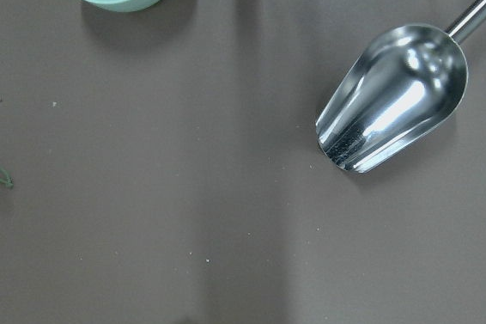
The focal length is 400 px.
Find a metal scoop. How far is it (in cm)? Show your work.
Location: (403, 87)
Edges: (385, 33), (462, 96)
Span in the image = √((462 − 385)² + (96 − 33)²) = 99 px
Real span ≈ 9.0 cm
Depth = focal length × real span / span in the image = 400 × 9.0 / 99 = 36.4 cm
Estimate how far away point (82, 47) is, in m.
0.443
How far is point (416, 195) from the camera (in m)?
0.384
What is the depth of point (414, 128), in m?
0.363
